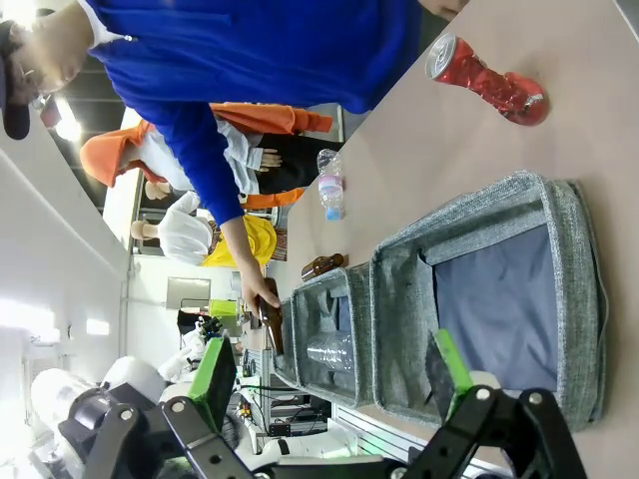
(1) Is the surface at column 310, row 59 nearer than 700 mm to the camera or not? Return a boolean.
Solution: True
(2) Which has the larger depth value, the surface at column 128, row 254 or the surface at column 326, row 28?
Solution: surface at column 128, row 254
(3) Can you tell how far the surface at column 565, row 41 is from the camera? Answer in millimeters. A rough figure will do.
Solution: 262
